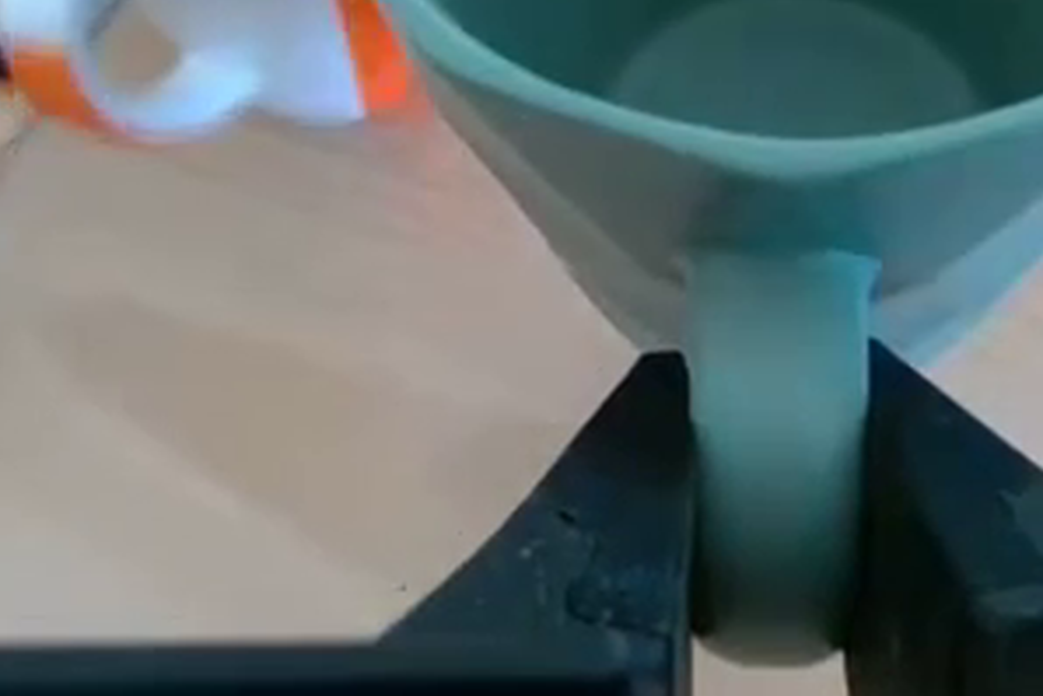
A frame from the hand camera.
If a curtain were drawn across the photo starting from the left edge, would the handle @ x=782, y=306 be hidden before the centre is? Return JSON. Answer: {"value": "no"}
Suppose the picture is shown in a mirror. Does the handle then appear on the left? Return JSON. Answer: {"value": "yes"}
